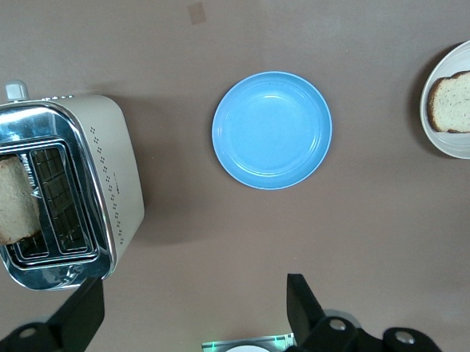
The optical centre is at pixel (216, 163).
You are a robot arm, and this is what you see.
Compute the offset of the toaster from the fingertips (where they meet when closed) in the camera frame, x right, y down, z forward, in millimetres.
(-163, -90, 197)
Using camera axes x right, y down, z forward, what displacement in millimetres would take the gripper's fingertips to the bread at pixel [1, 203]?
(-242, -15, 196)
